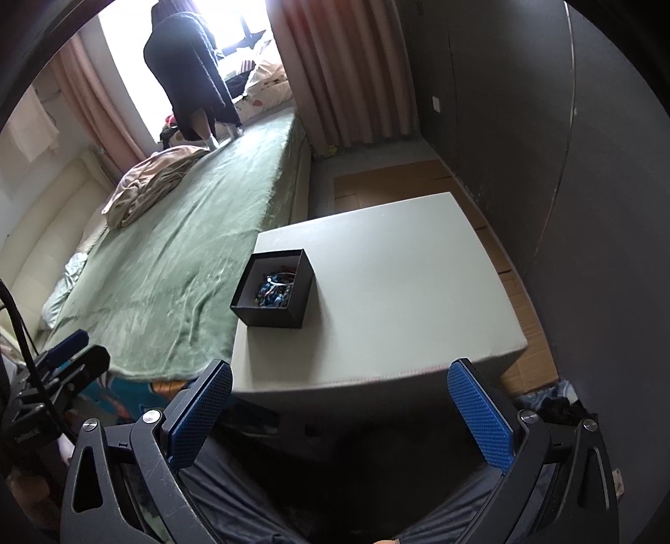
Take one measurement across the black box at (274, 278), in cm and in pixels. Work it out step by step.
Physical size: about 13.0 cm
Endpoints: (263, 326), (281, 250)
Size in pixels = sqrt((281 - 263)^2 + (326 - 250)^2) = 78 px
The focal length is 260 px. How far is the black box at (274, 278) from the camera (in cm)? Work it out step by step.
Distance from the camera = focal length * physical size / size in pixels = 260 * 13.0 / 78 = 43.3 cm
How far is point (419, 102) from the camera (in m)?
1.37
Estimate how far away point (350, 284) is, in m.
0.42
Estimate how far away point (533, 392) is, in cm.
56.1
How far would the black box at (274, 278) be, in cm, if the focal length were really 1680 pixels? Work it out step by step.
Distance from the camera = focal length * physical size / size in pixels = 1680 * 13.0 / 78 = 280.0 cm
